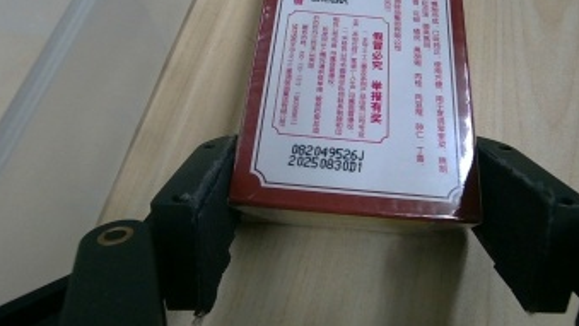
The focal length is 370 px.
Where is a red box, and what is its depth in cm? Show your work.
Position in the image: (357, 139)
Edges: (251, 80), (468, 80)
Size in the image = 468 − 251 = 217 px
Actual size ≈ 5.0 cm
Depth = focal length × actual size / size in the image = 370 × 5.0 / 217 = 8.5 cm
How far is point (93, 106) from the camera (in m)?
0.08
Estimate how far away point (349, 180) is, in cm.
7.7
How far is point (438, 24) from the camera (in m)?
0.09
